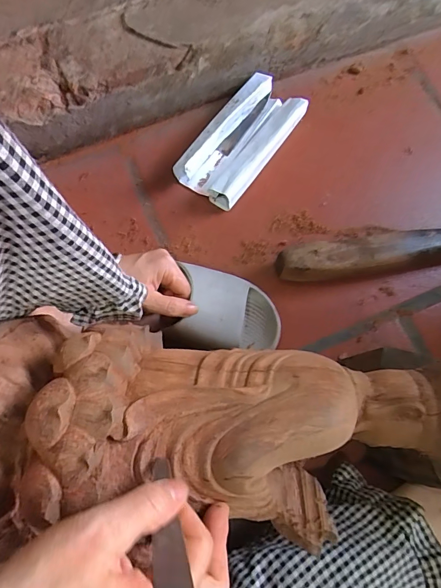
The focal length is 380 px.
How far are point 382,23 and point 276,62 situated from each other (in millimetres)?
231

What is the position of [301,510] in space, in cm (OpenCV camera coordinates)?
(5.7, 15.2, 26.8)

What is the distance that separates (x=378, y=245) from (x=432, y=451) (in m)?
0.285

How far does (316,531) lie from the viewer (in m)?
0.259

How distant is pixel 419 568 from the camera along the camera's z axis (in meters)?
0.354

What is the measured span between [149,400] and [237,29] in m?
0.533

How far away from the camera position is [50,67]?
482 millimetres

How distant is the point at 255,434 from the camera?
9.62 inches

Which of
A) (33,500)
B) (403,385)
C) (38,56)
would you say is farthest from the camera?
(38,56)

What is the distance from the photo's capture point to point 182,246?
523 mm

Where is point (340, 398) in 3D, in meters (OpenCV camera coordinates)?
(0.084, 0.073, 0.265)

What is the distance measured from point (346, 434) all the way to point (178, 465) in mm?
115

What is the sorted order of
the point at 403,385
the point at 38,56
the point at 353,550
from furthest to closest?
the point at 38,56, the point at 353,550, the point at 403,385

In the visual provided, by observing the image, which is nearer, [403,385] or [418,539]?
[403,385]

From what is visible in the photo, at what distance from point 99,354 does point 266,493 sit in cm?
14.7

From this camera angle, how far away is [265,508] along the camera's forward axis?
0.260m

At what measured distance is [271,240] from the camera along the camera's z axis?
1.782 ft

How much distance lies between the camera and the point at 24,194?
0.170 m

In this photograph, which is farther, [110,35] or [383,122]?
[383,122]

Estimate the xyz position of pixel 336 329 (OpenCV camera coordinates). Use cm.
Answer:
(15.7, 4.8, 51.6)

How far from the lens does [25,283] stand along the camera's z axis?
25.5 centimetres

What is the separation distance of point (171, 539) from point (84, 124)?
50.1 cm

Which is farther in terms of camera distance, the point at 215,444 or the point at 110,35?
the point at 110,35
